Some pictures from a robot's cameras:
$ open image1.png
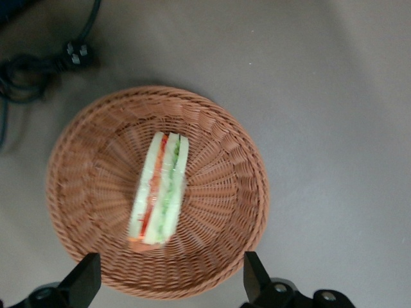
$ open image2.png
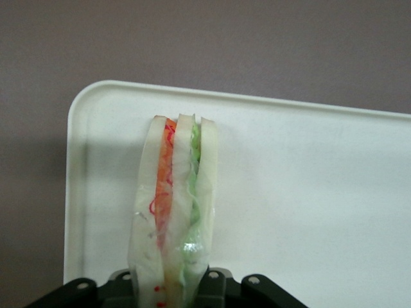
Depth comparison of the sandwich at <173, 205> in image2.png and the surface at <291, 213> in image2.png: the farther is the surface at <291, 213> in image2.png.
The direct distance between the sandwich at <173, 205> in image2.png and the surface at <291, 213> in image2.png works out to 14.1 cm.
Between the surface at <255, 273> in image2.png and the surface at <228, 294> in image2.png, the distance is 13.0 cm.
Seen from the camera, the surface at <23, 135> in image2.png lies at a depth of 19.2 cm.
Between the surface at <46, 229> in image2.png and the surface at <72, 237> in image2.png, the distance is 2.6 cm.
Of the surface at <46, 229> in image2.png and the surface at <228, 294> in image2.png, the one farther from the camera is the surface at <46, 229> in image2.png.
